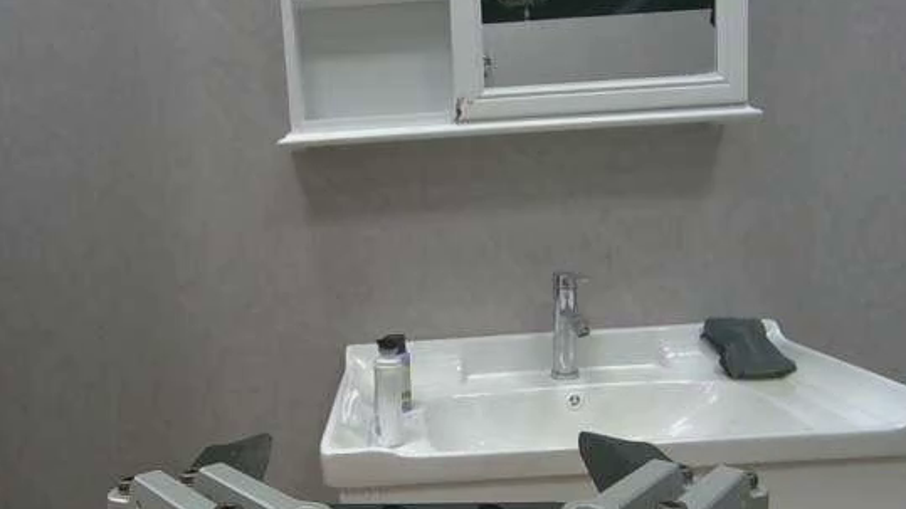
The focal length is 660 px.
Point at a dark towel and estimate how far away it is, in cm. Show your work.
Pixel: (750, 356)
Edge pixels: (722, 318), (768, 378)
Span in pixels = √((768 - 722)² + (378 - 318)²) = 76 px
Physical span ≈ 13.7 cm
Distance from the camera = focal length × physical span / span in pixels = 660 × 13.7 / 76 = 119.0 cm
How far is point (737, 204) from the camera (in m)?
1.220
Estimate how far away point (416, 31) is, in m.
1.176
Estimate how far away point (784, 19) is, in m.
1.169
